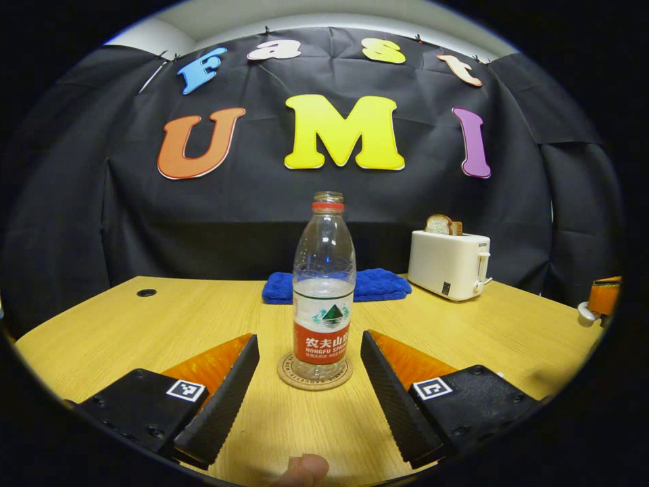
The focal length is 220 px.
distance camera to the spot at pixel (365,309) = 38.3 cm
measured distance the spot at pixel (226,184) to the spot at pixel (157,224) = 25.6 cm
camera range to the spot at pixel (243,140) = 52.2 cm
